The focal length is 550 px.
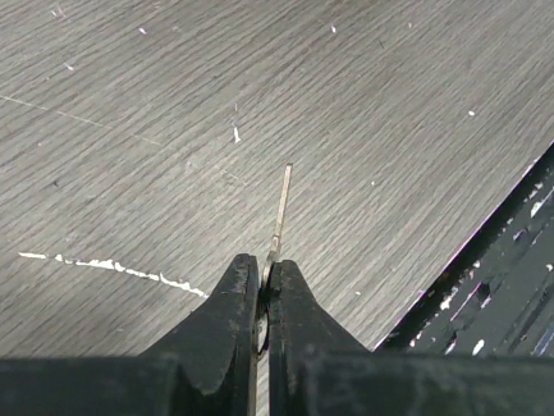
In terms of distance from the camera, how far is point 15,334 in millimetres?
189

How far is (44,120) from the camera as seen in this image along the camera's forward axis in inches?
8.05

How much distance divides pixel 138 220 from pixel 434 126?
16.3cm

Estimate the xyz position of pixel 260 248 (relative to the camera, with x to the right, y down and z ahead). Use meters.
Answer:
(-0.007, 0.017, 0.234)

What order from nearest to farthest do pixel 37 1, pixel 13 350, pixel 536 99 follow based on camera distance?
1. pixel 13 350
2. pixel 37 1
3. pixel 536 99

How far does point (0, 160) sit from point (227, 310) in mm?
135

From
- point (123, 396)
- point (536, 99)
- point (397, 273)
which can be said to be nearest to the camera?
point (123, 396)

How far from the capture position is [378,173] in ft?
0.882

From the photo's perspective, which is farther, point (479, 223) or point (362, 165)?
point (479, 223)

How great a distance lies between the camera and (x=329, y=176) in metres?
0.256

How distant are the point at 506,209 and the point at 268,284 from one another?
228mm

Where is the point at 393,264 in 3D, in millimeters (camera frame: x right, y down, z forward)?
(55, 27, 264)

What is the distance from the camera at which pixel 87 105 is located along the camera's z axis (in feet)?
0.697

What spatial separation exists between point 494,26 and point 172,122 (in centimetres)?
20.9

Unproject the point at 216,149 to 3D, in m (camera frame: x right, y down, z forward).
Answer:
(-0.025, -0.025, 0.234)

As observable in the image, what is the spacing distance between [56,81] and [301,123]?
106mm

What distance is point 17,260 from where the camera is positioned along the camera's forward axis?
19.3cm

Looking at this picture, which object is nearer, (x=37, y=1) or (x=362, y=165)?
(x=37, y=1)

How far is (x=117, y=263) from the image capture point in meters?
0.208

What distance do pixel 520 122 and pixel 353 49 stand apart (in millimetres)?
116

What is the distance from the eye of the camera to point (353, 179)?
26.2 cm

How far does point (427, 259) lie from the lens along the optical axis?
0.274 metres

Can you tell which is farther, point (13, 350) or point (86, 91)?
point (86, 91)
